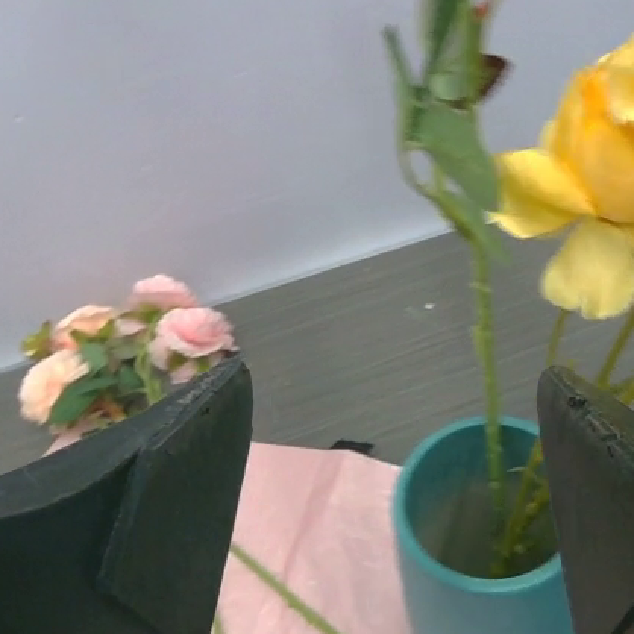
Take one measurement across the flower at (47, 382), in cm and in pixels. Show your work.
Actual span: about 7.0 cm
Opposite edges: (21, 414), (75, 351)
Span in the image = sqrt((75 - 21)^2 + (414 - 351)^2) = 83 px
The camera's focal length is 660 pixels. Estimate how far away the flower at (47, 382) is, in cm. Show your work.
Depth = focal length * actual span / span in the image = 660 * 7.0 / 83 = 55.7 cm
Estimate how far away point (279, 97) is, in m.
0.615
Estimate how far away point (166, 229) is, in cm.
66.2
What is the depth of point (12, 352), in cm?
69.0
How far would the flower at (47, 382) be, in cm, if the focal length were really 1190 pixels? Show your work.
Depth = focal length * actual span / span in the image = 1190 * 7.0 / 83 = 100.4 cm
